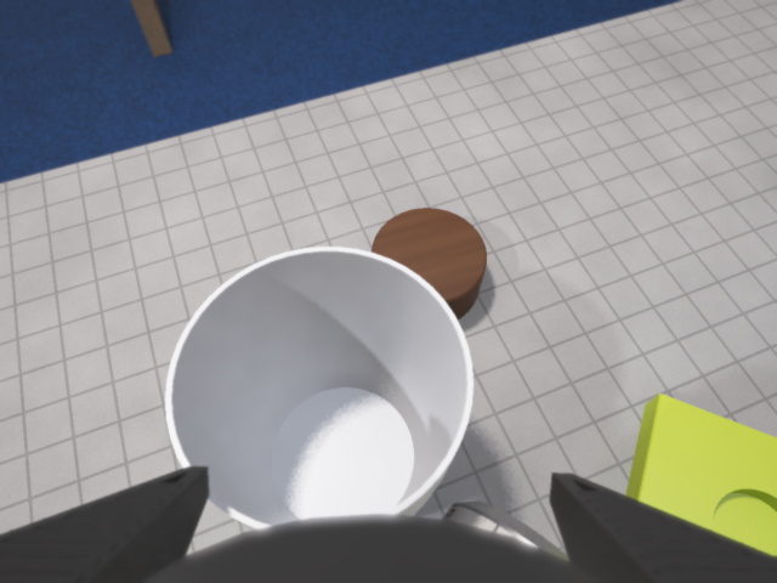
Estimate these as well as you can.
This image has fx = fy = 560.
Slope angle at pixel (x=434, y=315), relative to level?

Approx. 90 deg

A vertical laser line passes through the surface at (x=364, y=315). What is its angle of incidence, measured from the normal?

Approx. 86 deg

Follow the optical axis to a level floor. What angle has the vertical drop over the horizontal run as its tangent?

Approx. 60 deg

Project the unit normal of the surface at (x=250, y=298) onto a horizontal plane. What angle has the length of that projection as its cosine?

Approx. 1 deg

